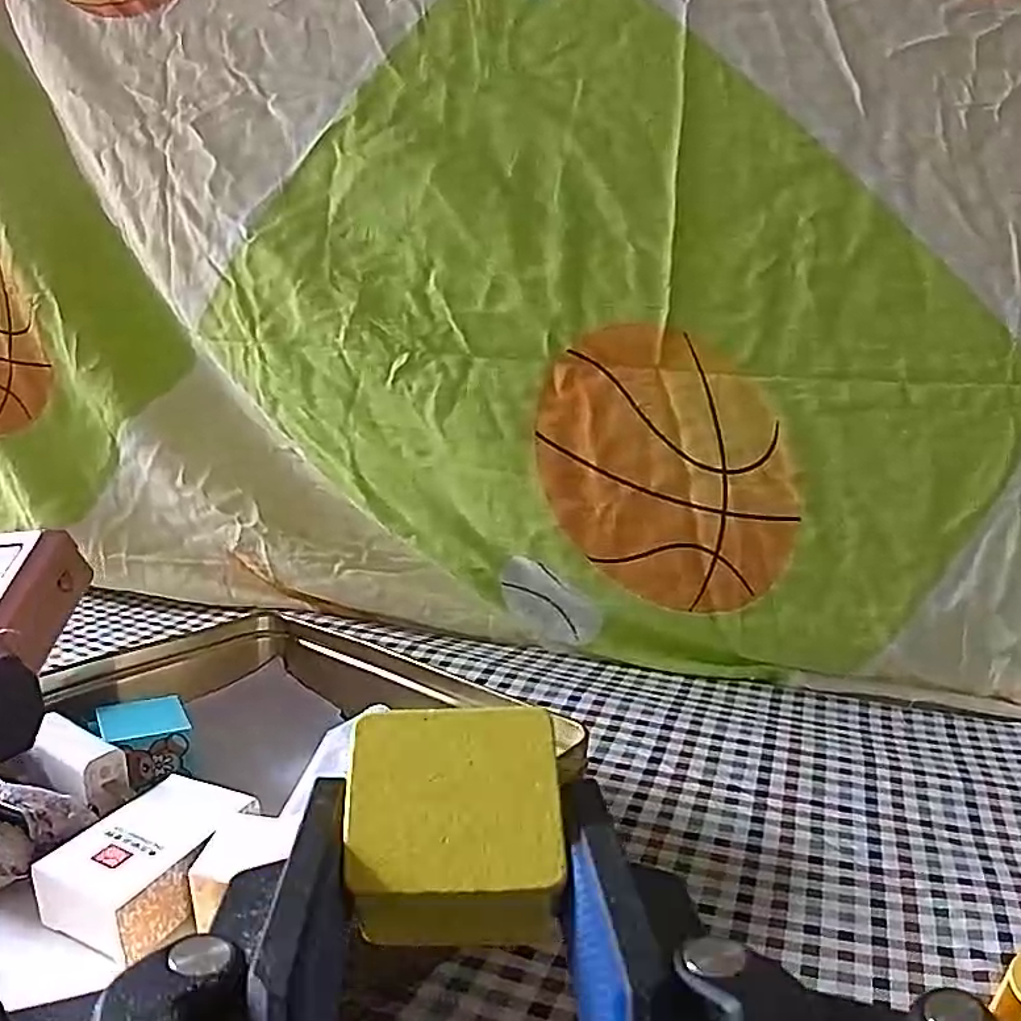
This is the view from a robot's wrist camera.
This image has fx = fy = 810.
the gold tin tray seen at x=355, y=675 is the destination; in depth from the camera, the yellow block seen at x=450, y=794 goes farther
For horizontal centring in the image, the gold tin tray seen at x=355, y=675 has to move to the right.
